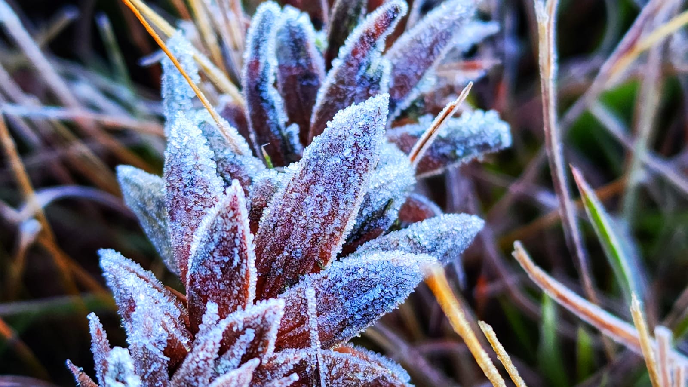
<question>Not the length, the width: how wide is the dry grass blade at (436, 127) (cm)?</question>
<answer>0.1</answer>
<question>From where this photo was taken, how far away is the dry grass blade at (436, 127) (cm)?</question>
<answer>8.2</answer>
